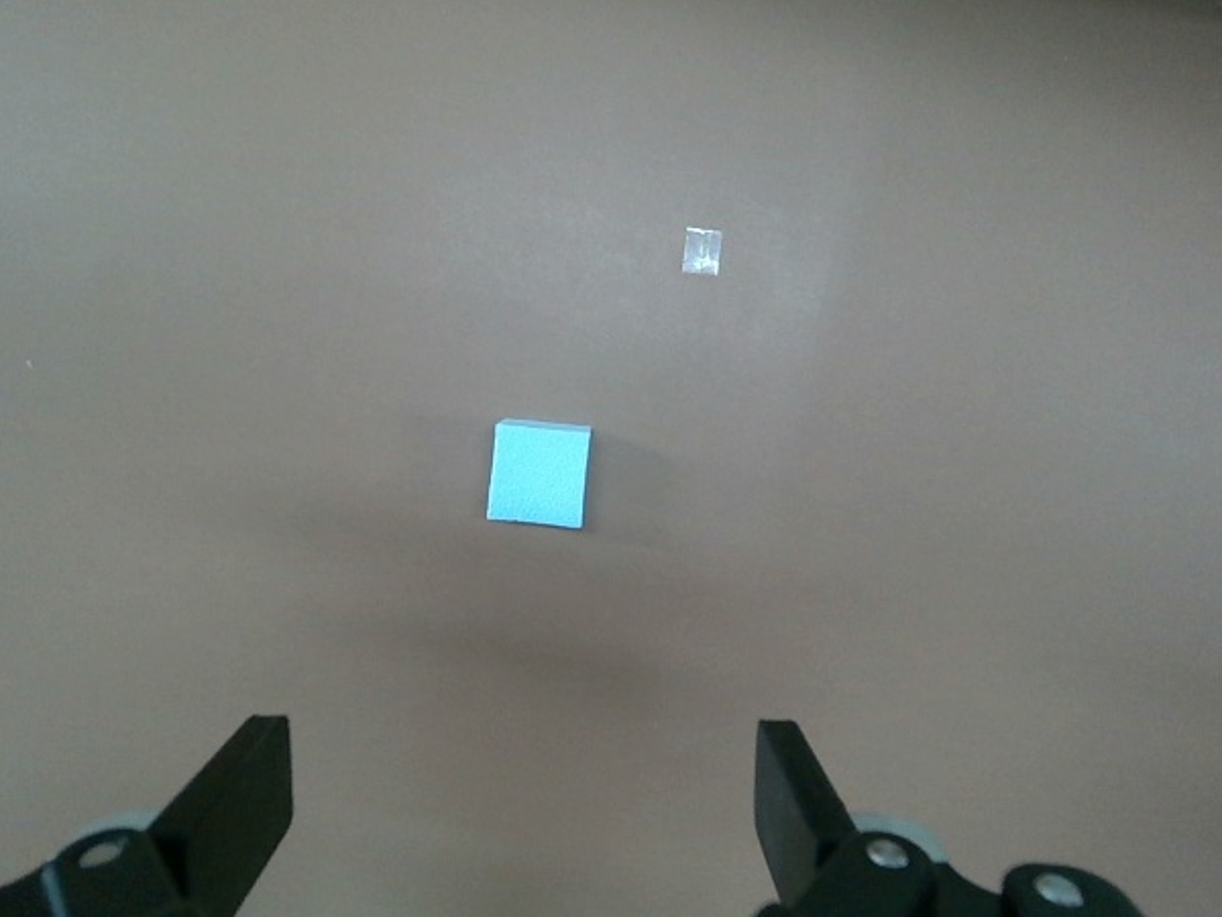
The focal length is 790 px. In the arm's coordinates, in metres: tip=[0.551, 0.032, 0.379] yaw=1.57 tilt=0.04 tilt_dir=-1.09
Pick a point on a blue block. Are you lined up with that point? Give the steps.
Blue block: pixel (540, 475)
Spot straight below the gripper: (577, 480)
Error right in the image: about -0.023 m
Error up in the image: about 0.003 m
Image right, in the arm's axes = (cos(yaw), sin(yaw)) = (cos(1.57), sin(1.57)) = (0.001, 1.000)
Image up, in the arm's axes = (-sin(yaw), cos(yaw)) = (-1.000, 0.001)
Move = error right * image right + error up * image up = -0.023 * (0.001, 1.000) + 0.003 * (-1.000, 0.001) = (-0.003, -0.023) m
Target = tip + move = (0.551, 0.032) + (-0.003, -0.023) = (0.548, 0.009) m
Length of the move = sqrt((-0.003)^2 + (-0.023)^2) = 0.023 m
Lined up (within 0.02 m)? 0.023 >= 0.02, so no
